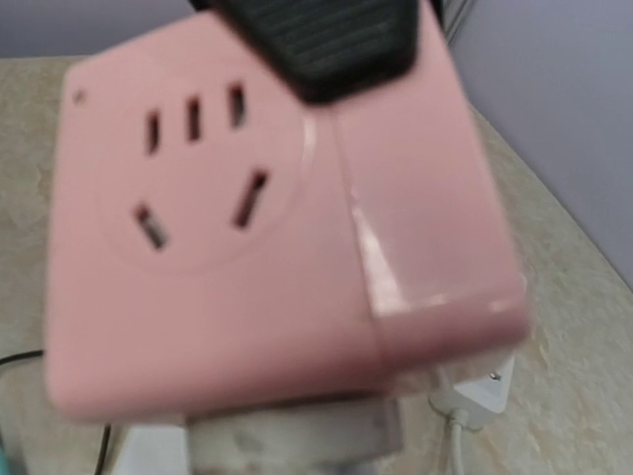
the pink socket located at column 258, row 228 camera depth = 2.2 inches
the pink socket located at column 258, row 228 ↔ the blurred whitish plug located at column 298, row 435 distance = 1.0 inches
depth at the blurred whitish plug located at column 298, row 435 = 2.3 inches
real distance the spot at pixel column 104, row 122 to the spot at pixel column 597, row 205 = 25.0 inches
